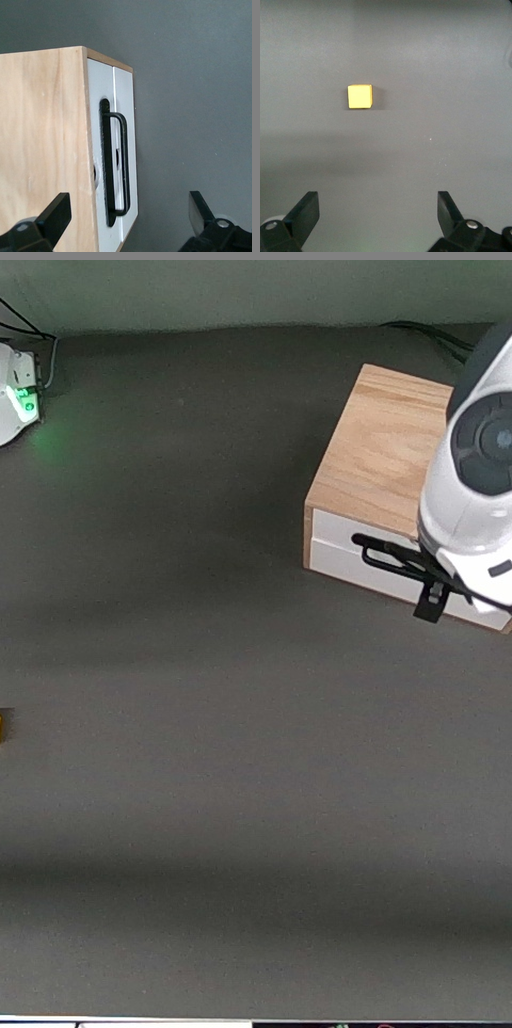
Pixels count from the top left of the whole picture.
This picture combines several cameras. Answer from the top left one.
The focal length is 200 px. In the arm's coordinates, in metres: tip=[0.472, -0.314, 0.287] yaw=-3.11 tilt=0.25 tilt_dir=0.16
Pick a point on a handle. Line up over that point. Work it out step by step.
Handle: pixel (125, 169)
Spot straight below the gripper: (172, 140)
Gap right in the image: about -0.053 m
Gap up in the image: about -0.017 m
Image right, in the arm's axes = (cos(yaw), sin(yaw)) = (cos(-3.11), sin(-3.11)) = (-1.000, -0.032)
Image up, in the arm's axes = (-sin(yaw), cos(yaw)) = (0.032, -1.000)
Move = gap right * image right + gap up * image up = -0.053 * (-1.000, -0.032) + (-0.017) * (0.032, -1.000) = (0.052, 0.019) m
Target = tip + move = (0.472, -0.314) + (0.052, 0.019) = (0.524, -0.295) m
Length of the move = sqrt(0.052^2 + 0.019^2) = 0.055 m
Lined up before moving (within 0.02 m)? 0.055 >= 0.02, so no
